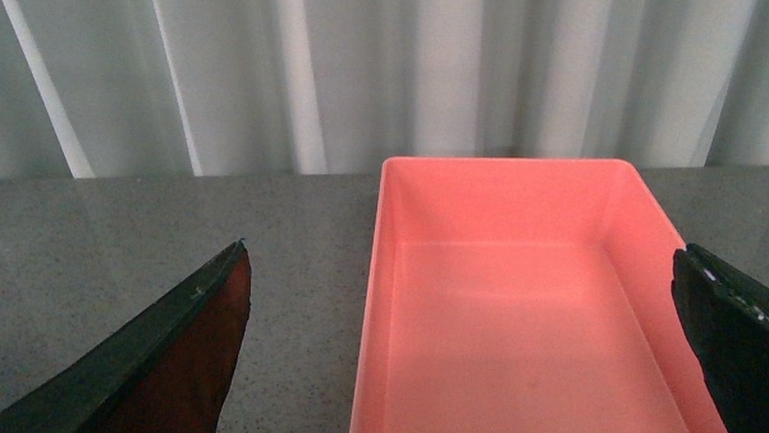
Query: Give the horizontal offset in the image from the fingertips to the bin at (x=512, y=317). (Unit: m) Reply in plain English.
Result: The left/right gap between the gripper fingers and the bin at (x=512, y=317) measures 0.083 meters right.
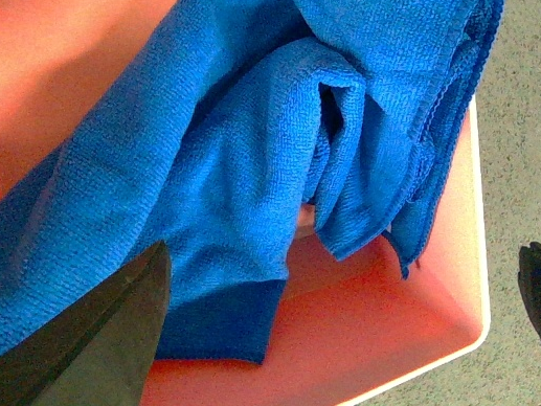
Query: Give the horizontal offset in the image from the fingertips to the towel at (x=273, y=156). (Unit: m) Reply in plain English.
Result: The left/right gap between the gripper fingers and the towel at (x=273, y=156) measures 0.022 meters left.
